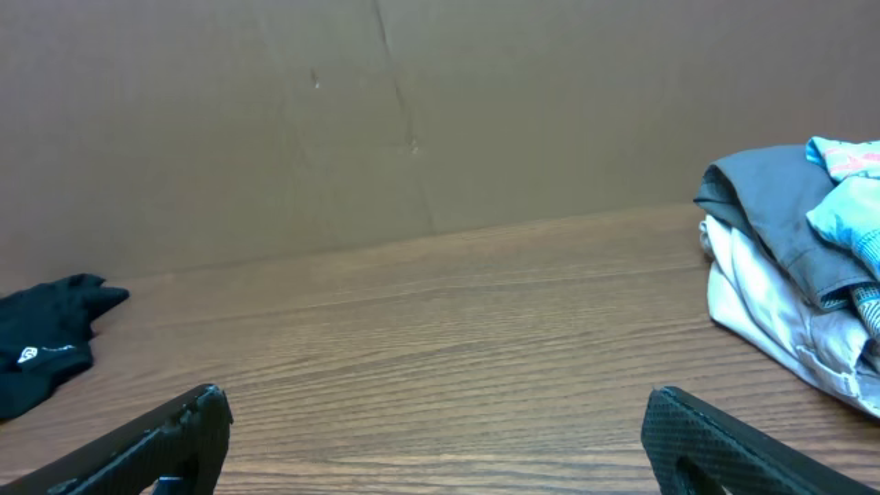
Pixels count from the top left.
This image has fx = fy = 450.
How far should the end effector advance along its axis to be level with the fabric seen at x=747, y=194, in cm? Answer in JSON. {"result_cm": 27.4}
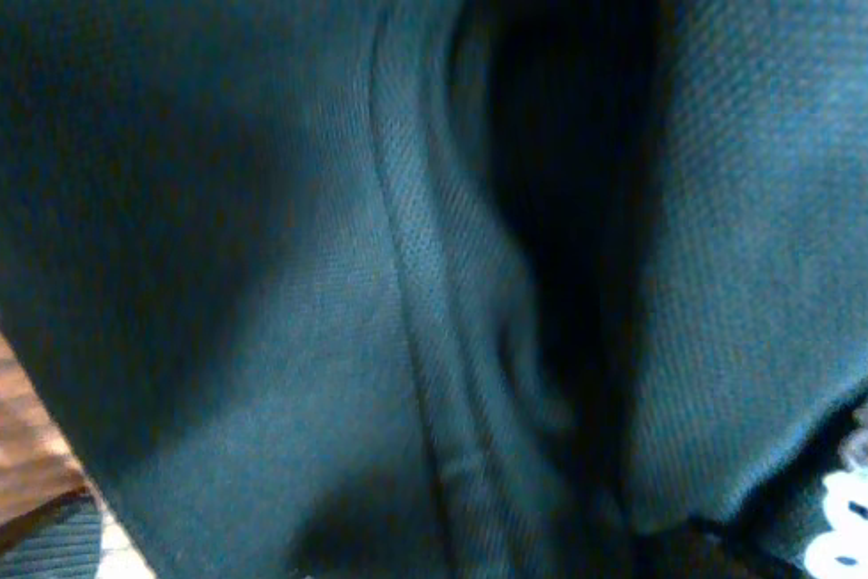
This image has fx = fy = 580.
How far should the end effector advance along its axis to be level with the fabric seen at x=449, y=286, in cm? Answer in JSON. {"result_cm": 0.9}
